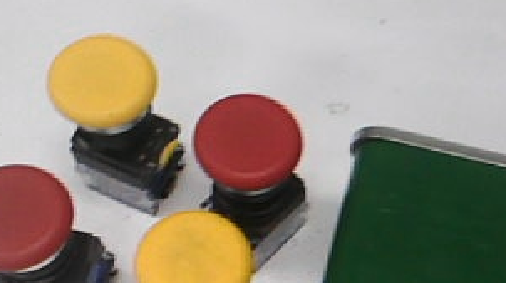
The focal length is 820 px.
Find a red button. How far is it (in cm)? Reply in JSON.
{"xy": [12, 221], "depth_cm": 26.7}
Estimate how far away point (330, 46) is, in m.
0.390
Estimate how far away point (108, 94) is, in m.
0.289
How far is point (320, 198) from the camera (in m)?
0.357
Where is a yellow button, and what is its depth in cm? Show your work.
Position in the image: (101, 79)
Endpoints: (47, 82), (156, 82)
Apparent size = 156 - 47 = 109 px
True size: about 3.8 cm
Depth = focal length * true size / apparent size = 820 * 3.8 / 109 = 28.6 cm
